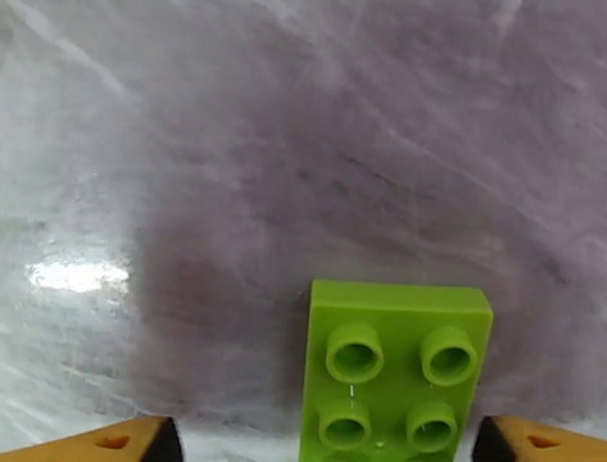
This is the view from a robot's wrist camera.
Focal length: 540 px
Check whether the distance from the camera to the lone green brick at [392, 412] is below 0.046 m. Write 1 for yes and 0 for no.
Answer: 0
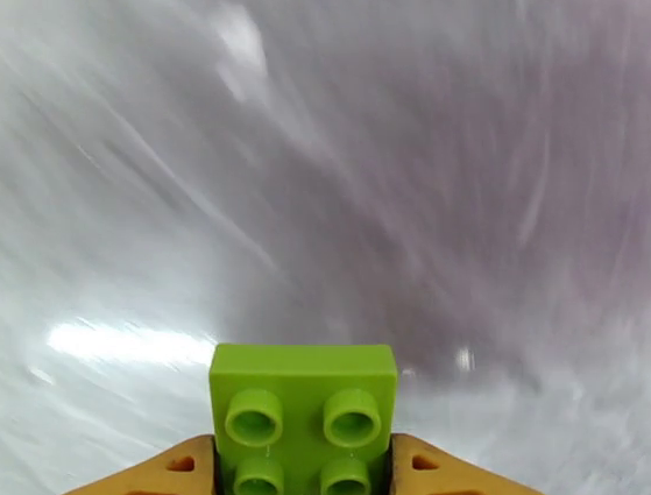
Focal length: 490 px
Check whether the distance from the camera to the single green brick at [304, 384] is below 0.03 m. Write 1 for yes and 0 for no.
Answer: 0
